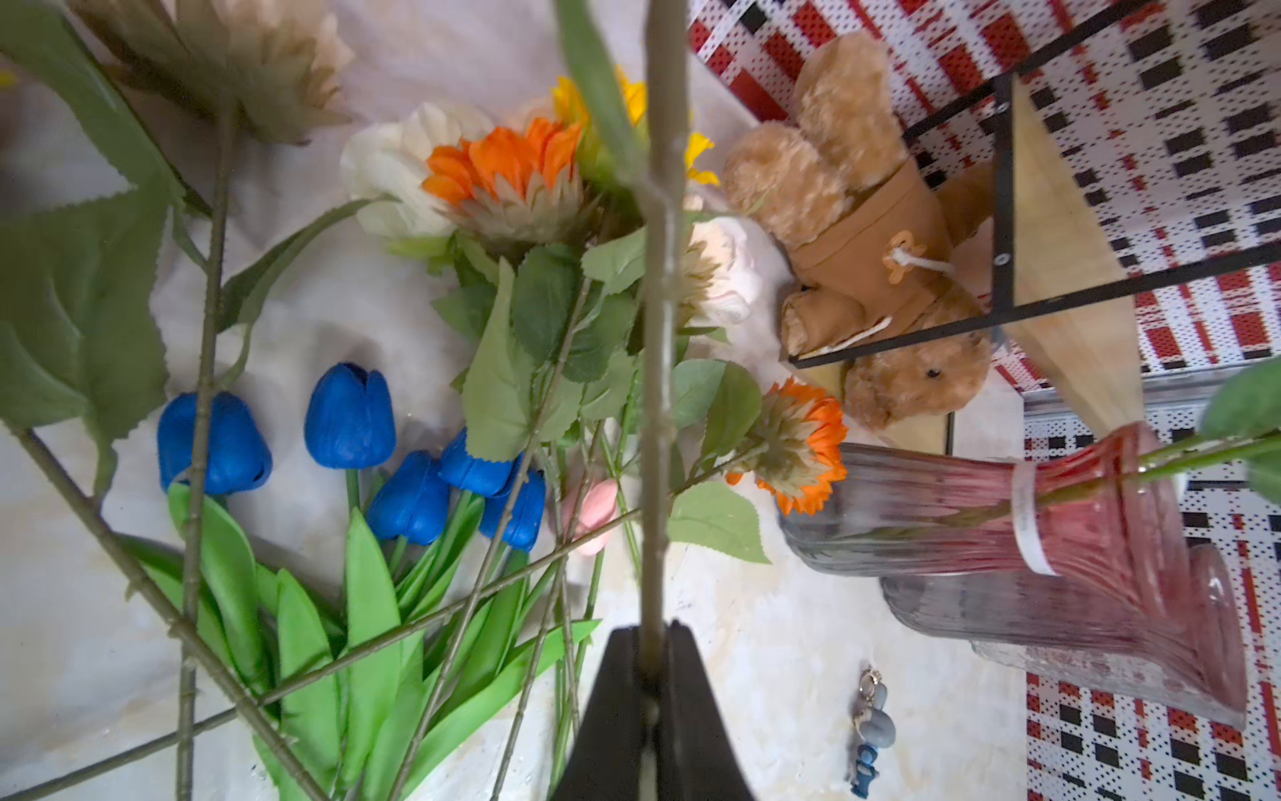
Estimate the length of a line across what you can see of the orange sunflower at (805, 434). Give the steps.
Actual size: about 8.2 cm
Opposite edges: (776, 496), (826, 393)
Size in pixels = sqrt((826 - 776)^2 + (496 - 393)^2) = 114 px
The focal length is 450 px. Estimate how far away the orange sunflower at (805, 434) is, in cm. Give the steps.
Distance = focal length * actual size / size in pixels = 450 * 8.2 / 114 = 32.4 cm
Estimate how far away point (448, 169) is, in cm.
19.9
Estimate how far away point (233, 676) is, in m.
0.166
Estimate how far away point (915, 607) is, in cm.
42.7
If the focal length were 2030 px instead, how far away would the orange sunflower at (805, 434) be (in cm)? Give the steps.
Distance = focal length * actual size / size in pixels = 2030 * 8.2 / 114 = 146.0 cm
